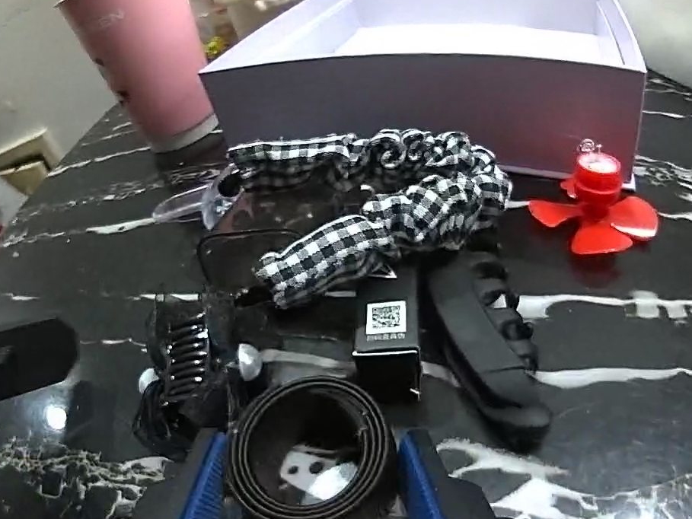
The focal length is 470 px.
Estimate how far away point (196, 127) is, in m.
0.296
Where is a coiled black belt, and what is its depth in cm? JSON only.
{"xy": [304, 409], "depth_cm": 12.8}
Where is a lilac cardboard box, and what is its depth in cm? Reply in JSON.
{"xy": [473, 11], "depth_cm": 31.5}
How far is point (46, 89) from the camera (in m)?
0.737
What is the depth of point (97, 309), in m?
0.212
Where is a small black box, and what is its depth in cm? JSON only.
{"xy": [389, 334], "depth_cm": 12.6}
